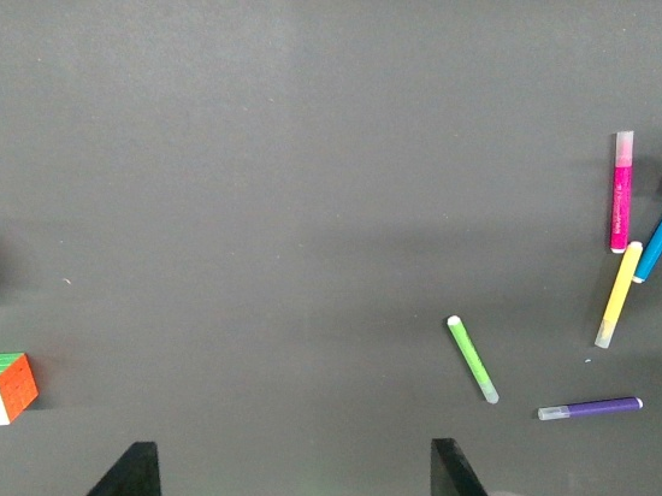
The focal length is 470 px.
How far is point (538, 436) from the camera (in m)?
0.620
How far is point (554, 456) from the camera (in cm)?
63.3
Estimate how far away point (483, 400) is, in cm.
59.8
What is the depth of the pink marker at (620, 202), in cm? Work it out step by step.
Physical size ≈ 13.0 cm
Edge pixels: (618, 252), (625, 131)
Size in the image = √((625 - 618)² + (252 - 131)²) = 121 px
Distance from the camera = focal length × physical size / size in the image = 470 × 13.0 / 121 = 50.5 cm
